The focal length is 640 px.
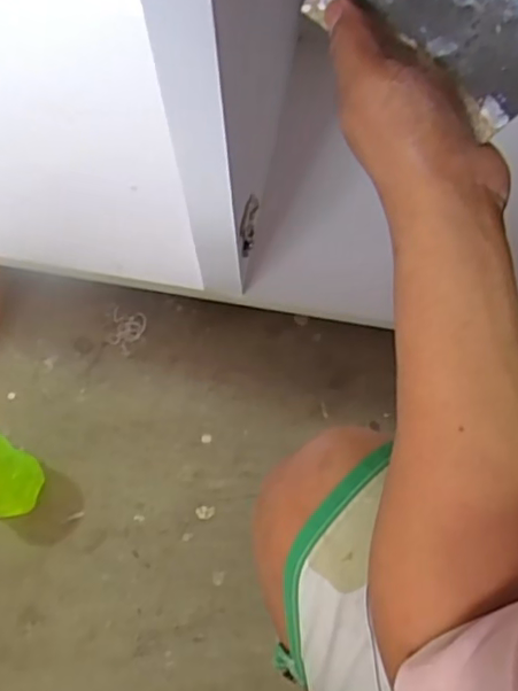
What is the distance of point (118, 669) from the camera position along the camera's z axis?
1.924 feet

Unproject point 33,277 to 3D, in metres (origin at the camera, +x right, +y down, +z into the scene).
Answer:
(-0.235, -0.072, 0.689)

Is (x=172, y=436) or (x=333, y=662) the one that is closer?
(x=333, y=662)

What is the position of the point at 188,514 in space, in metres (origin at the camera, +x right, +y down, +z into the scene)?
(-0.068, 0.165, 0.637)

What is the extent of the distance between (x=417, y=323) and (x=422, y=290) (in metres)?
0.014

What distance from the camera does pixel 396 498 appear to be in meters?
0.284

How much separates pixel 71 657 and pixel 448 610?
44.8 centimetres

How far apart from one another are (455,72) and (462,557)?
0.729ft

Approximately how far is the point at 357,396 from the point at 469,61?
41.6cm

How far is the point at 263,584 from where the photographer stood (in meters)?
0.359

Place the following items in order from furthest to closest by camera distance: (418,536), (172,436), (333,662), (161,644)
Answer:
(172,436) > (161,644) > (333,662) > (418,536)

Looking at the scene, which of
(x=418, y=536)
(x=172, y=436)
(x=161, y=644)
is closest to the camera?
(x=418, y=536)

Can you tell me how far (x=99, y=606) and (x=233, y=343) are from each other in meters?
0.287

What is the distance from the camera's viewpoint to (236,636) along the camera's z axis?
59.3 cm

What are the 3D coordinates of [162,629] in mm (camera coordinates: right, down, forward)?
(-87, 259, 597)

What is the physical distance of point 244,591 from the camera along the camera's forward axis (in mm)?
607

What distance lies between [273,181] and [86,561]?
424 millimetres

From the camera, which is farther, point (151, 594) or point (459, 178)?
point (151, 594)

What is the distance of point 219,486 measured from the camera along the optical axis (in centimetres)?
64.7

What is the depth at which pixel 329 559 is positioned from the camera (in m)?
0.315

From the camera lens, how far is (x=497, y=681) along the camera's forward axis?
207mm

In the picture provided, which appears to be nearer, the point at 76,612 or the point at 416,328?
the point at 416,328

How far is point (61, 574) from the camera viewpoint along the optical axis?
0.616 metres
